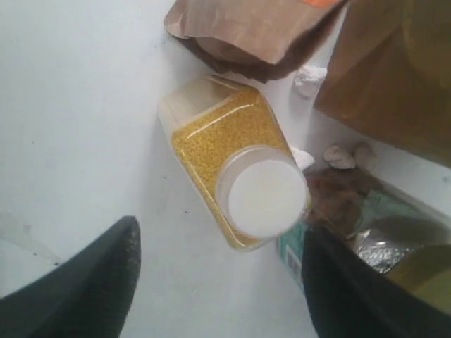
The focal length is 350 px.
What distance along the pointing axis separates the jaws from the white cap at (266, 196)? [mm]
Approx. 32 millimetres.
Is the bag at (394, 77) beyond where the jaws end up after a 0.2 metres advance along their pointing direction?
No.
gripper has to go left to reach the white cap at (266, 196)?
No.
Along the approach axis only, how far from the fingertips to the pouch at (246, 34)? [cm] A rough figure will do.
Approx. 6 centimetres.
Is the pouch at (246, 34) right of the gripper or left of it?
Right.
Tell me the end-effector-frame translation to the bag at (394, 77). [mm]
Right by 117 millimetres, up by 37 millimetres, forward by 138 millimetres.
